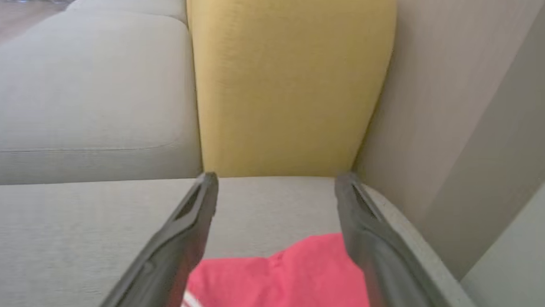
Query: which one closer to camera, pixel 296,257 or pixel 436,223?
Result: pixel 296,257
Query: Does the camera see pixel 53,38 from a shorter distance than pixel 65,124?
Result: no
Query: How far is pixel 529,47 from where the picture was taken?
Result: 12.4 in
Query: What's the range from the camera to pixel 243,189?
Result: 16.7 in
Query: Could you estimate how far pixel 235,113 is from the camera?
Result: 18.6 in
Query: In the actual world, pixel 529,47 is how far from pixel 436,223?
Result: 10.6 in
